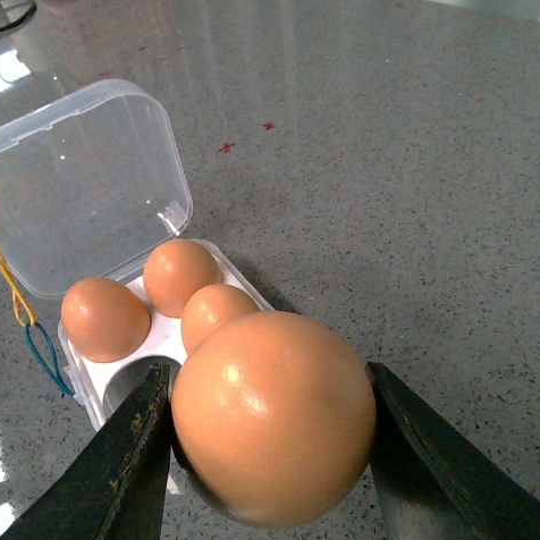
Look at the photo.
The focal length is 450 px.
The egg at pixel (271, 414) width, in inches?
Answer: 1.5 inches
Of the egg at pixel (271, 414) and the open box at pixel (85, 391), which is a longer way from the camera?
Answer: The open box
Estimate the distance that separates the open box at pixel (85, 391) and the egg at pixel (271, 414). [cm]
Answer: 15.9 centimeters
